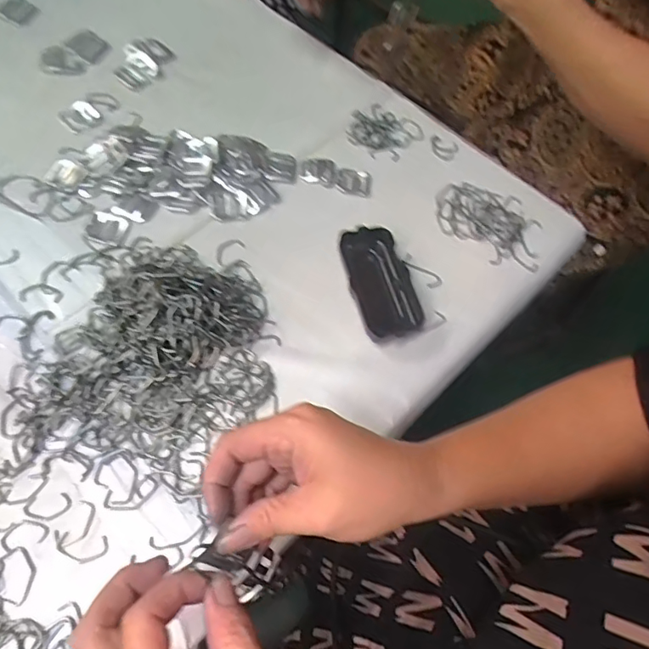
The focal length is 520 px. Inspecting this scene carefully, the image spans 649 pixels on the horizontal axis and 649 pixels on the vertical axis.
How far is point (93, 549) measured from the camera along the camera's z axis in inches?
14.30

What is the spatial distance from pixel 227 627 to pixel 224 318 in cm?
23.9

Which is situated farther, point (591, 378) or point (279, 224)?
point (279, 224)

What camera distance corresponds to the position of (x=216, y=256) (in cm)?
48.4

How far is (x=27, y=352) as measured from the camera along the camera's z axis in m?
0.42

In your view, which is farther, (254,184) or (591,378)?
(254,184)

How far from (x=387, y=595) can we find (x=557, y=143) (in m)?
0.54

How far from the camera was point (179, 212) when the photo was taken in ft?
1.65

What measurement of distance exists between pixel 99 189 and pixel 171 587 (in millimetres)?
397

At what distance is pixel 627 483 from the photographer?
1.017ft

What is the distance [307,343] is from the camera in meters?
0.45

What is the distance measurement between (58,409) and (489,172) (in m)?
0.47

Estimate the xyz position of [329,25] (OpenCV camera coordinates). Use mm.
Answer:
(11, -717, 1251)

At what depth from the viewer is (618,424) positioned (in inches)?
12.07

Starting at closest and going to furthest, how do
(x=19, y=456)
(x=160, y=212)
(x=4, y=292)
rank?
(x=19, y=456), (x=4, y=292), (x=160, y=212)

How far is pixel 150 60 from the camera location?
0.59m

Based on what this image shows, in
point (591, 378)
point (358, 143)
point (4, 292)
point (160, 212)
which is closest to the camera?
point (591, 378)

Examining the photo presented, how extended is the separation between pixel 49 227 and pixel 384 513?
0.41 metres

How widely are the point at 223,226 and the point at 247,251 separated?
1.40 inches

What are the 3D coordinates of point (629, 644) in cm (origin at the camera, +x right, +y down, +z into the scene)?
(12.5, 13.1, 21.3)

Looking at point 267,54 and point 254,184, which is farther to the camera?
point 267,54

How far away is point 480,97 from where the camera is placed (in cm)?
77.2

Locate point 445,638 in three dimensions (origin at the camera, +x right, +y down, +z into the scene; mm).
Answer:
(78, 202, 336)
